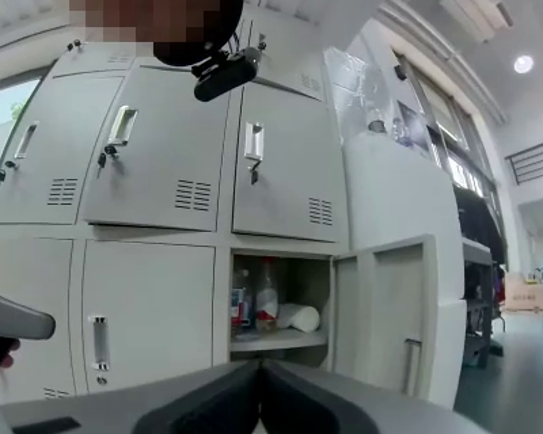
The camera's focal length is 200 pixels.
What is the direct line distance between the locker door at 405,322 and the point at 226,360? 33.3 cm.
Tell me: the point at 312,377 or the point at 226,360, which is nearer the camera? The point at 312,377.
Find the depth of the point at 315,266. 60.6 cm.
Estimate how far from the lens the locker door at 405,322 is. 26.4 cm.
does the camera sit more than 75 cm from the point at 364,311
Yes or no? No.
the point at 133,181 further from lens than the point at 373,143
Yes or no? No.
Please give distance of the point at 315,266 from the point at 133,181. 52.6 cm.
I'd like the distance from the camera to the point at 198,232. 39.2 cm.
